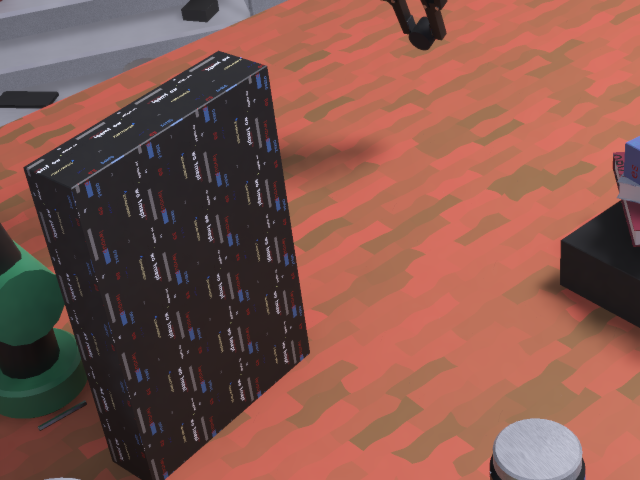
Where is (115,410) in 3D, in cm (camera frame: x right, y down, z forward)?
(-17.1, 14.2, 97.4)

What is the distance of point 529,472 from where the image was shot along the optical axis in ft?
2.74

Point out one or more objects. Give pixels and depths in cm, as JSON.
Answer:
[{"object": "cap", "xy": [421, 35], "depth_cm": 128.2}]

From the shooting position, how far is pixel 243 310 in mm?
1022

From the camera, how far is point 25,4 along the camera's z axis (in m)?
2.71

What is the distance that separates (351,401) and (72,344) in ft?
0.91

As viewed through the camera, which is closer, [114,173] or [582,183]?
[114,173]

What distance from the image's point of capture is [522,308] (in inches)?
45.12

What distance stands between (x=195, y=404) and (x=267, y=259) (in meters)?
0.14

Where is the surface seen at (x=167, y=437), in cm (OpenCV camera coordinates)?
(-13.0, 16.9, 99.7)

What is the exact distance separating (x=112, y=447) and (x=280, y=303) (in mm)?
195

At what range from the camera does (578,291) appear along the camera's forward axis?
115.0 centimetres

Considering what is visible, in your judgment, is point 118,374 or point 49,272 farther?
point 49,272

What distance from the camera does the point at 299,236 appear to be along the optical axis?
128.4cm

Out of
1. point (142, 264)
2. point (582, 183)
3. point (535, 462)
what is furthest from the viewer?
point (582, 183)

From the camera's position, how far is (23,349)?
106.8cm

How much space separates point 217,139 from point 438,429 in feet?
1.06

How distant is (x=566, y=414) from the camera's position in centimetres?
102.5
